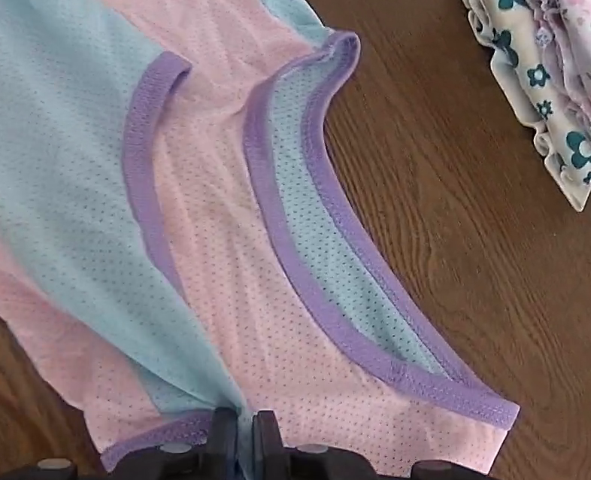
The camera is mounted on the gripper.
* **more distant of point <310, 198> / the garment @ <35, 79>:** Point <310, 198>.
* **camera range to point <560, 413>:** 0.270 m.
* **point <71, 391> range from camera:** 0.167 m.
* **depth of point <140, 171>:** 0.199 m.
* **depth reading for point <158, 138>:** 0.213 m.
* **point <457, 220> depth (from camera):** 0.277 m.
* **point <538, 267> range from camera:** 0.296 m.
